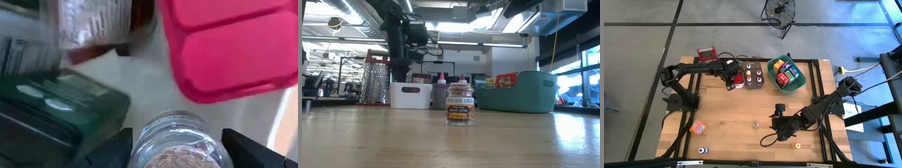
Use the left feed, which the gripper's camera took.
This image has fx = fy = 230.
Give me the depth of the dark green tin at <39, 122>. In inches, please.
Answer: approx. 3.4 inches
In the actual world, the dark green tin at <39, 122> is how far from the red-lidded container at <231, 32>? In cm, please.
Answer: approx. 7.7 centimeters
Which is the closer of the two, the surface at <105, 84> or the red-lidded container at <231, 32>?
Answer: the red-lidded container at <231, 32>
